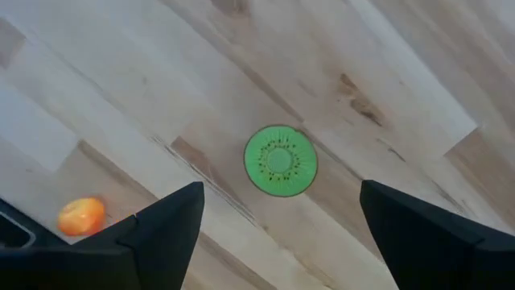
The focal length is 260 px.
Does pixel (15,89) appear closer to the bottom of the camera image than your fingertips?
No.
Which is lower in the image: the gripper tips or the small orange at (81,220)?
The small orange at (81,220).
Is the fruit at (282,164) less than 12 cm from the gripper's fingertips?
Yes.
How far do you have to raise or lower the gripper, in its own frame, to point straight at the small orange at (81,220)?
Down 6.8 cm.
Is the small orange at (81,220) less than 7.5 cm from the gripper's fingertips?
No.
